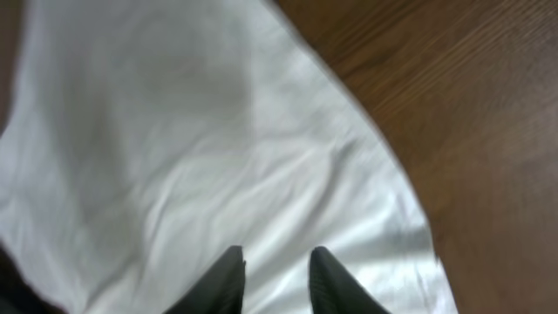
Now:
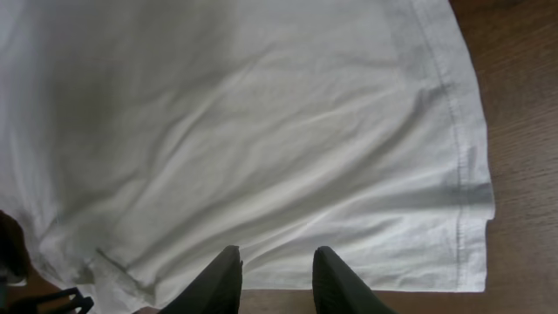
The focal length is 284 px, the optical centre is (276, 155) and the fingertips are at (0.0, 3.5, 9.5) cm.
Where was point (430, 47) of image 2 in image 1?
[324, 113]
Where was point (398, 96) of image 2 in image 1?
[314, 159]
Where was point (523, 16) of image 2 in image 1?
[396, 68]
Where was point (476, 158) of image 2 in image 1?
[406, 203]
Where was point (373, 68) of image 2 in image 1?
[284, 139]
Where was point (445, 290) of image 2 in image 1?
out of view
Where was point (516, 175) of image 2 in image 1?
[449, 214]
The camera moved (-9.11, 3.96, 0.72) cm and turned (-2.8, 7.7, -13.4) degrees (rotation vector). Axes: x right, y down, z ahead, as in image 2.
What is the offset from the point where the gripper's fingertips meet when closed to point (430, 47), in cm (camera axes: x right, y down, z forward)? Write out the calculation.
Match in image 1: (324, 113)
Lens distortion: small
With the camera's turn undone = (324, 113) rotated by (2.8, -7.7, 13.4) degrees = (296, 107)
Parallax in x = 296 - 430 = -134 px
Pixels from centre = 296 - 276 = 20 px
Depth = (focal length × move right - pixels from centre × move ahead) / parallax = (284 × (-9.11) - 20 × 0.72) / (-134) = (-2587.24 - 14.4) / (-134) = -2601.64 / (-134) = 19.4 cm
Right of the camera = (x - centre x) × depth / focal length = (430 - 276) × 19.4 / 284 = 10.5 cm
Down from the camera = (y - centre y) × depth / focal length = (47 - 155) × 19.4 / 284 = -7.4 cm
Offset = (right, down, depth) - fingertips = (10.5, -7.4, 19.4) - (0.0, 3.5, 9.5) = (10.5, -10.9, 9.9) cm
Between the fingers? no
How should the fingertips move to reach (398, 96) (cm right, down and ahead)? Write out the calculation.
Match in image 1: (314, 159)
Lens distortion: small
With the camera's turn undone = (314, 159) rotated by (2.8, -7.7, 13.4) degrees = (276, 149)
Parallax in x = 276 - 398 = -122 px
Pixels from centre = 276 - 276 = 0 px
Depth = (focal length × move right - pixels from centre × move ahead) / parallax = (284 × (-9.11) - 0 × 0.72) / (-122) = (-2587.24 - 0) / (-122) = -2587.24 / (-122) = 21.2 cm
Right of the camera = (x - centre x) × depth / focal length = (398 - 276) × 21.2 / 284 = 9.1 cm
Down from the camera = (y - centre y) × depth / focal length = (96 - 155) × 21.2 / 284 = -4.4 cm
Offset = (right, down, depth) - fingertips = (9.1, -4.4, 21.2) - (0.0, 3.5, 9.5) = (9.1, -7.9, 11.7) cm
Between the fingers? no
